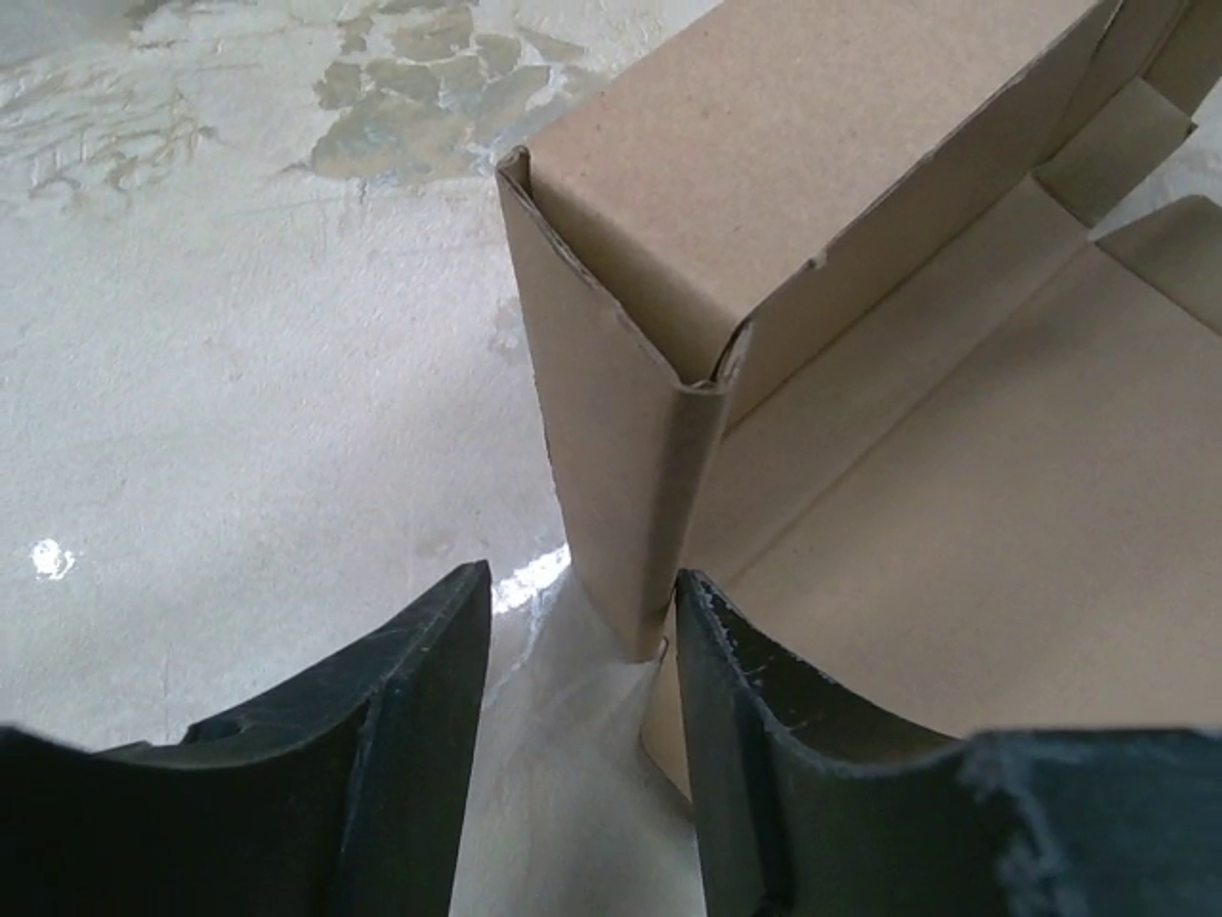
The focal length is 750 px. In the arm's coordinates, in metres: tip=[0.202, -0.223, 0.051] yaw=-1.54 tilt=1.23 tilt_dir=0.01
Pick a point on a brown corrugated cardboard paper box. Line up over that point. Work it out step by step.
Brown corrugated cardboard paper box: at (850, 373)
Where the gripper would land: (579, 623)
Gap right in the image ≈ 0.077 m
Gap up in the image ≈ 0.072 m
Image right, in the arm's axes = (cos(yaw), sin(yaw)) = (cos(-1.54), sin(-1.54)) = (0.031, -1.000)
Image up, in the arm's axes = (-sin(yaw), cos(yaw)) = (1.000, 0.031)
Move = gap right · image right + gap up · image up = 0.077 · (0.031, -1.000) + 0.072 · (1.000, 0.031) = (0.074, -0.075) m
Target = tip + move = (0.202, -0.223) + (0.074, -0.075) = (0.276, -0.298) m
Distance to move = √(0.074² + (-0.075)²) = 0.105 m
Lined up before moving (within 0.02 m)? 0.105 ≥ 0.02, so no
